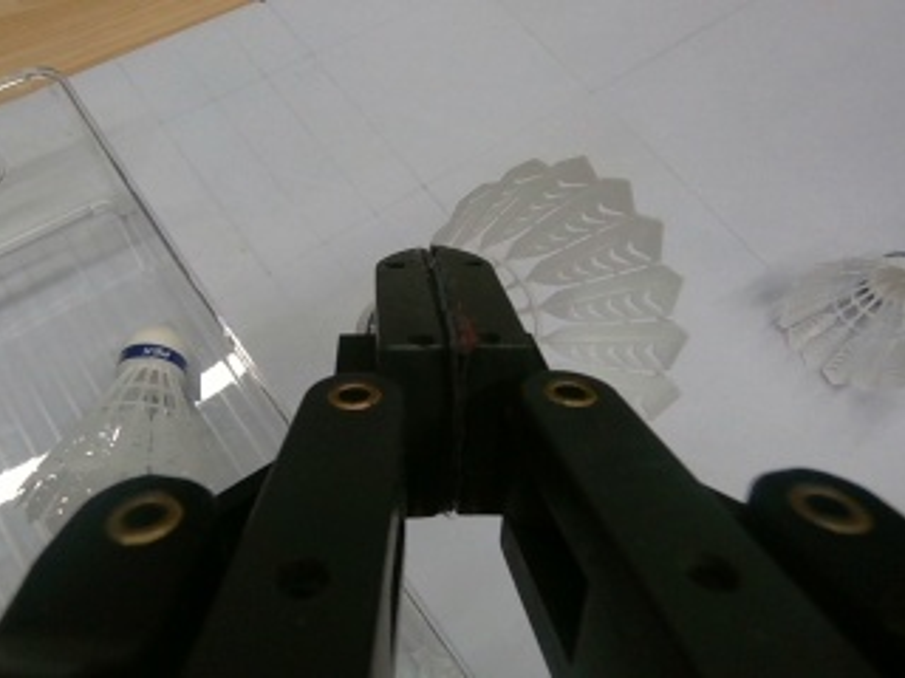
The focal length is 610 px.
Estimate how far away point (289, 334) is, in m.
0.270
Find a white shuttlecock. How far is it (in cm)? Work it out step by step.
Position in the image: (863, 317)
Edges: (845, 261), (888, 389)
Apparent span = sqrt((888 - 845)**2 + (389 - 261)**2) = 135 px
Physical span ~ 6.3 cm
Distance = focal length * physical span / apparent span = 610 * 6.3 / 135 = 28.5 cm
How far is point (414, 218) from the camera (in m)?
0.300
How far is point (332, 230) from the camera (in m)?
0.293
